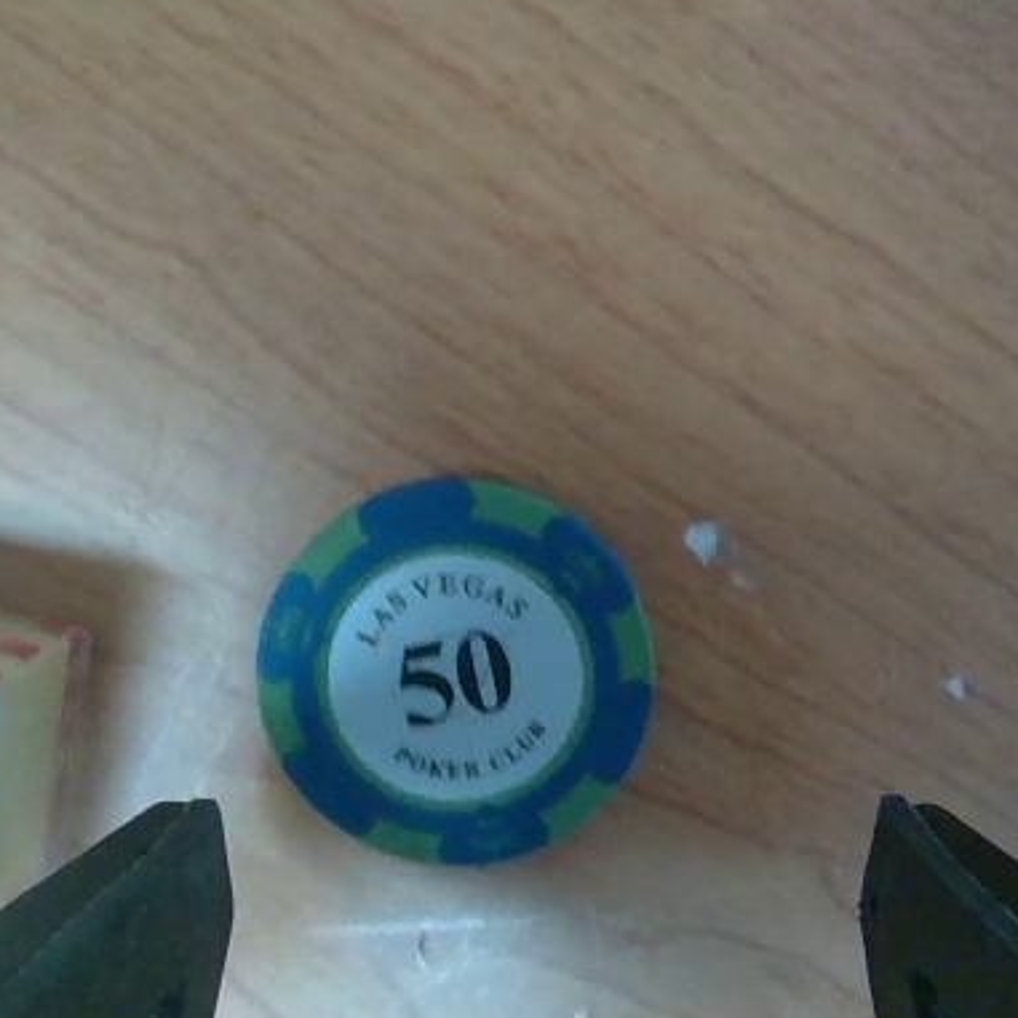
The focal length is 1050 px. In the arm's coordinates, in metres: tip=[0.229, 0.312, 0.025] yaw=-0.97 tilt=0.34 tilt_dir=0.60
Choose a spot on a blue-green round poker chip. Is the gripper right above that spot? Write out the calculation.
Blue-green round poker chip: at (458, 663)
Where the gripper would land: (545, 808)
Error right in the picture ≈ -0.009 m
Error up in the picture ≈ 0.016 m
Picture right, in the arm's axes = (cos(yaw), sin(yaw)) = (cos(-0.97), sin(-0.97)) = (0.565, -0.825)
Picture up, in the arm's axes = (-sin(yaw), cos(yaw)) = (0.825, 0.565)
Move = error right × picture right + error up × picture up = -0.009 × (0.565, -0.825) + 0.016 × (0.825, 0.565) = (0.008, 0.016) m
New position = tip + move = (0.229, 0.312) + (0.008, 0.016) = (0.237, 0.328) m
Length of the move = √(0.008² + 0.016²) = 0.018 m
Lined up (within 0.02 m)? 0.018 < 0.02, so yes
